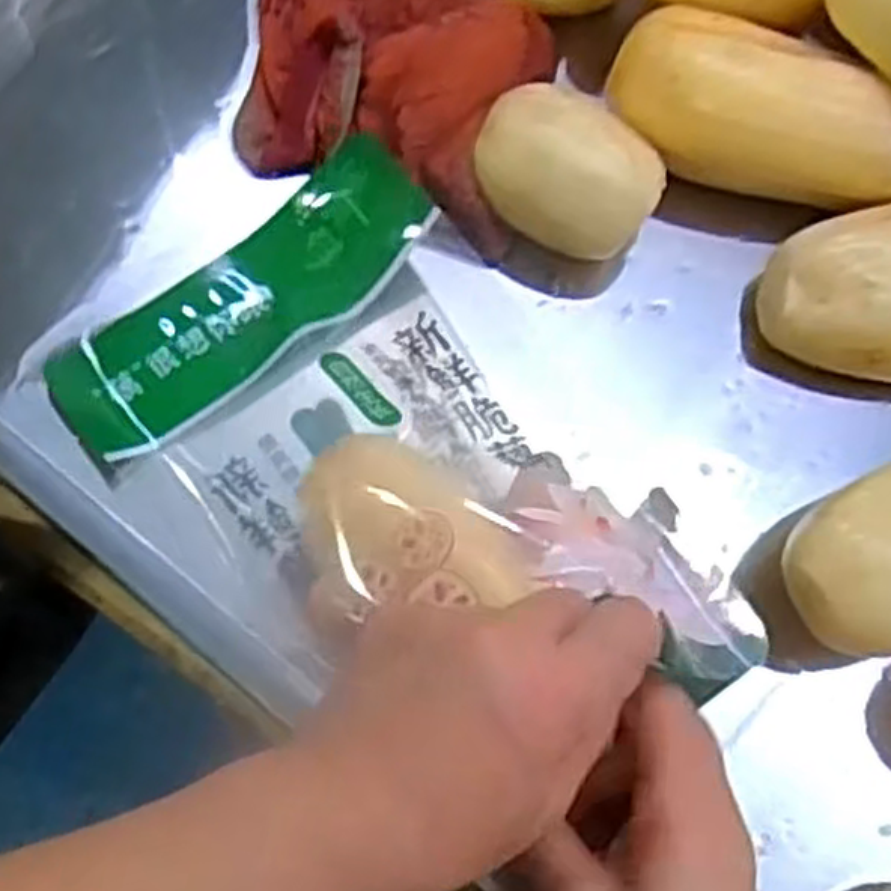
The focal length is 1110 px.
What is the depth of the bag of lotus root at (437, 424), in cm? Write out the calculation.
Endpoints: (307, 178), (714, 693)
Physical span ≈ 27.6 cm
Span in pixels = √((714 − 307)² + (693 − 178)²) = 656 px
Depth = focal length × physical span ÷ span in pixels = 1110 × 27.6 ÷ 656 = 46.7 cm
